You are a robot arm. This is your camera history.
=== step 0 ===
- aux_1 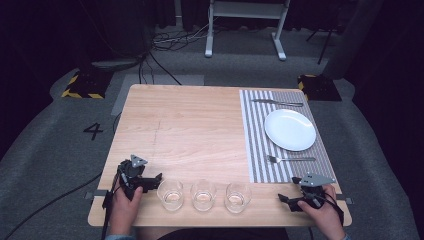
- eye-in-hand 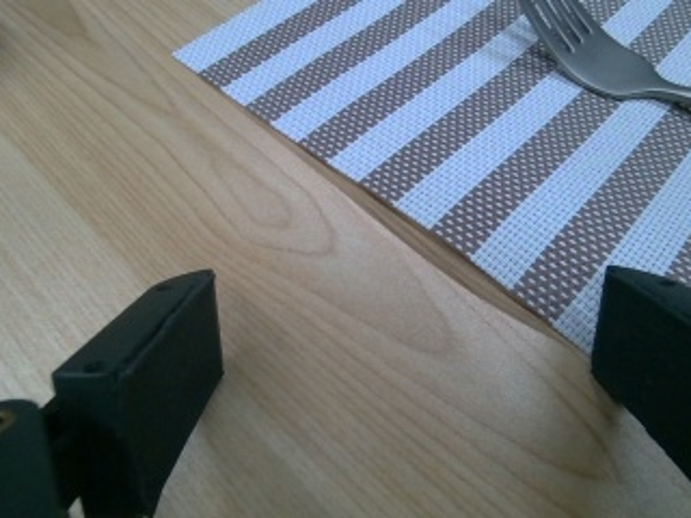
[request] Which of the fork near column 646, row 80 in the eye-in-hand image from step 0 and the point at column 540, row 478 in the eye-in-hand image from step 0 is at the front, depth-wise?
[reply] the point at column 540, row 478 in the eye-in-hand image from step 0
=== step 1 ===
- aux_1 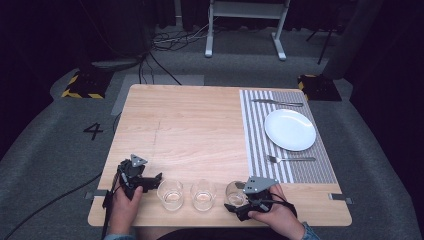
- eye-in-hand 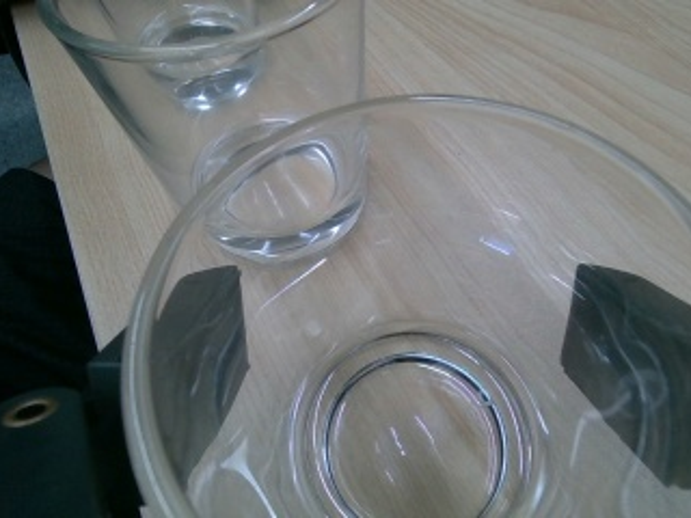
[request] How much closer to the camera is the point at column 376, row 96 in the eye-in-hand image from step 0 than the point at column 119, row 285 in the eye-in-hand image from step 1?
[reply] 2.4 centimetres
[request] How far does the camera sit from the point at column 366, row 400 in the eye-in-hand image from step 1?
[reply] 13.3 centimetres
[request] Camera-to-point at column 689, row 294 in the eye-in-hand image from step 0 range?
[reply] 7.2 centimetres
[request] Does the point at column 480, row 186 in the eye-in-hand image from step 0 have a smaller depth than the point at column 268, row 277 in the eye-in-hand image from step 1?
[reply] yes
